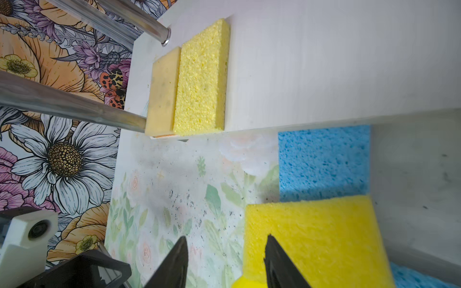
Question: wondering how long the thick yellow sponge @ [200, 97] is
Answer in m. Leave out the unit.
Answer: 0.123

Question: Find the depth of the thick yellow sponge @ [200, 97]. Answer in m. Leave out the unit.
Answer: 0.191

